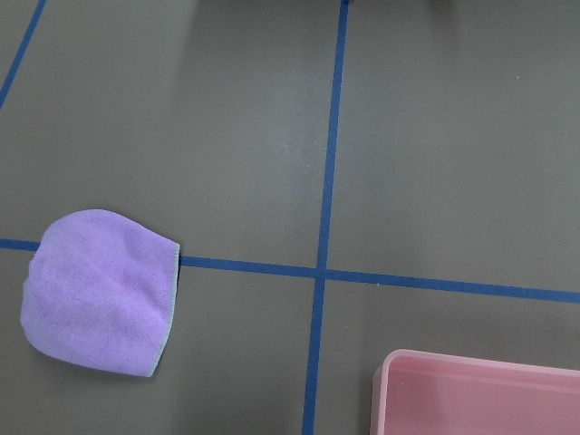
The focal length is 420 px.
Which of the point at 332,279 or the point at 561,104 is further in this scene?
the point at 561,104

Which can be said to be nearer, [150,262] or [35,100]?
[150,262]

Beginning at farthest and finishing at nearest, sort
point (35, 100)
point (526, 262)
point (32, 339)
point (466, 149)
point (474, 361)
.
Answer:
point (35, 100) > point (466, 149) > point (526, 262) > point (32, 339) > point (474, 361)

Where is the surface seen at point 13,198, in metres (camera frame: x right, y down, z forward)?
(-0.304, -0.020, 0.457)

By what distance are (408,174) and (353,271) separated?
0.408ft

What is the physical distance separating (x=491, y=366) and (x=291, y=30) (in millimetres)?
435

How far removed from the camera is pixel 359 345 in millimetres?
393

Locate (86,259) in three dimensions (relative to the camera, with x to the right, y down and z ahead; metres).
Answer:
(-0.191, 0.041, 0.391)

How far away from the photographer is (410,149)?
0.464 meters

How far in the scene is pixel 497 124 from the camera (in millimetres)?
472

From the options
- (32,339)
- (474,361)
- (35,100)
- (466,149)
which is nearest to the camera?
(474,361)

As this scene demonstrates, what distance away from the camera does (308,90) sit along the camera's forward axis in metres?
0.495

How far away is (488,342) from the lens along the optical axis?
0.391 m

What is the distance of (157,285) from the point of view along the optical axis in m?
0.412

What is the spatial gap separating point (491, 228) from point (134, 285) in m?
0.363

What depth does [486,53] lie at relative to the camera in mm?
506

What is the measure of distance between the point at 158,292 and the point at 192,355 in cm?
7.0

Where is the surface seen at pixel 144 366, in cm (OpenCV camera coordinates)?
(-13.4, 13.8, 38.4)

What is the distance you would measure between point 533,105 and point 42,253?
53.5 centimetres

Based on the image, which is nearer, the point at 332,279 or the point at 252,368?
the point at 252,368

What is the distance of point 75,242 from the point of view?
0.397 m

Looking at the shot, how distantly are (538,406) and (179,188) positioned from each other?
403 mm

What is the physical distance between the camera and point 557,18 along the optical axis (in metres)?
0.522
